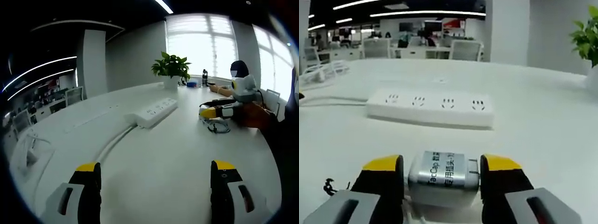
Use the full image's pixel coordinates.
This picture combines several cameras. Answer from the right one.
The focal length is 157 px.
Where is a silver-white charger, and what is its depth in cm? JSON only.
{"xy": [444, 175], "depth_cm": 9.4}
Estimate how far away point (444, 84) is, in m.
0.45
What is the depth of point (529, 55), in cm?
304.1
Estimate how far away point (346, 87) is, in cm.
38.4
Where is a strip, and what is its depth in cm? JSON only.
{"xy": [431, 107], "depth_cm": 23.2}
